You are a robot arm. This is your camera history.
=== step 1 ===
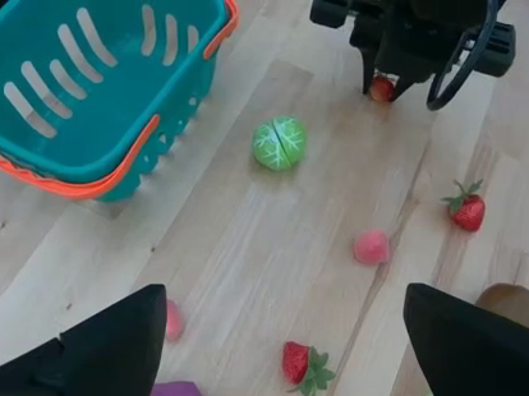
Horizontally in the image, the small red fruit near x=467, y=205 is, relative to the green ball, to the right.
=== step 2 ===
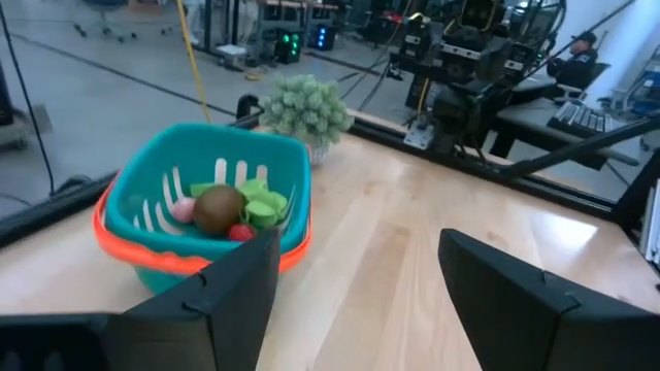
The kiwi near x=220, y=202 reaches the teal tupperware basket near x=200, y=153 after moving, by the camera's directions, 4.5 cm to the left, 6.0 cm up and 5.5 cm forward.
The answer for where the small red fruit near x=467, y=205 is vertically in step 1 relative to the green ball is down.
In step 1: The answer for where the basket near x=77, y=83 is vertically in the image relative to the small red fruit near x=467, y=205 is up.
